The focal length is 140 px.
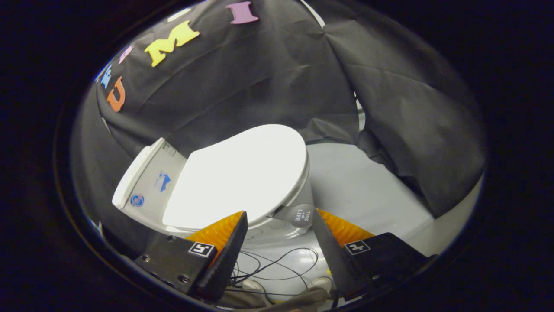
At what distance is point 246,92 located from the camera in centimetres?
80.5

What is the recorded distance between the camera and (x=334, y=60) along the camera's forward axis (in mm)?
538

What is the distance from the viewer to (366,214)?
450mm

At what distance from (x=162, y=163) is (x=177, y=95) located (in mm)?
639

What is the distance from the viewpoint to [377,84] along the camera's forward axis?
38.4 centimetres

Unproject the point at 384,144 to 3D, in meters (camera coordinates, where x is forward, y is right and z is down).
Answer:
(0.543, 0.507, -0.075)

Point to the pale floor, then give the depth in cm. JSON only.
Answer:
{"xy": [368, 195], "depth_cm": 51.5}

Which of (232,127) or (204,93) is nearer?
(204,93)

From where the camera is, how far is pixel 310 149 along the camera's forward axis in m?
0.895

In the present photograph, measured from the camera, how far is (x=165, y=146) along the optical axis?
0.430 meters

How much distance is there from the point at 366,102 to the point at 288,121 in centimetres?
60.3

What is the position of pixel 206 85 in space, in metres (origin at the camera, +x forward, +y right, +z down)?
(0.685, -0.479, -0.534)

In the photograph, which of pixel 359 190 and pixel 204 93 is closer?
pixel 359 190

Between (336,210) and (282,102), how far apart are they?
822mm

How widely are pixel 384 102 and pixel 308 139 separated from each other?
66.1cm

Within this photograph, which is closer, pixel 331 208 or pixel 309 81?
pixel 331 208

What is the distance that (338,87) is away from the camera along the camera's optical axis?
69.8 cm

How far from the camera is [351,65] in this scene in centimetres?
45.9
